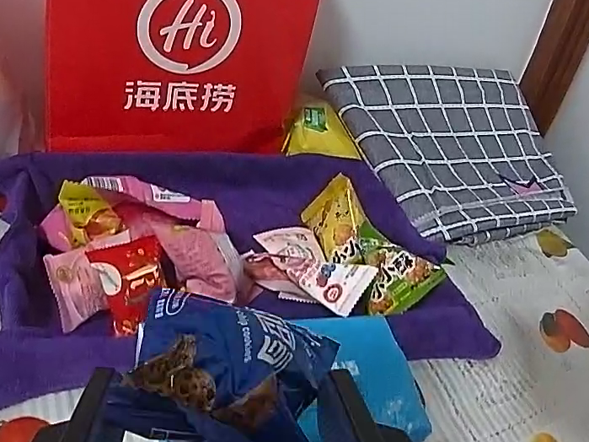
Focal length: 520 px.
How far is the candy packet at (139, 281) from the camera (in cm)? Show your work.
Physical size ≈ 3.9 cm
Opposite edges: (105, 294), (163, 273)
Size in the image = √((163 − 105)² + (294 − 273)²) = 62 px
Distance from the camera = focal length × physical size / size in the image = 520 × 3.9 / 62 = 32.7 cm
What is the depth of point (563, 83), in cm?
63.2
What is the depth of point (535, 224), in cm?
54.3
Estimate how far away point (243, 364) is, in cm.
11.6
